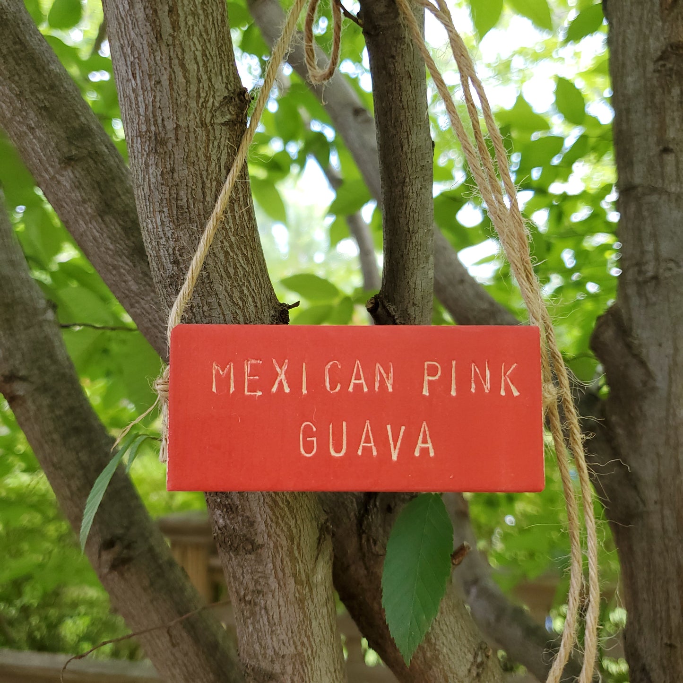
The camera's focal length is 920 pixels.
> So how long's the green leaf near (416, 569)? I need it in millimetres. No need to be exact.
66
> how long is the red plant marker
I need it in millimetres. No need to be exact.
133
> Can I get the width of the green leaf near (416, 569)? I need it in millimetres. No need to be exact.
25
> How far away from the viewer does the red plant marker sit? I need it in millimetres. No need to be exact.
329
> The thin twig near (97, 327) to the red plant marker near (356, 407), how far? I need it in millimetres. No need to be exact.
210
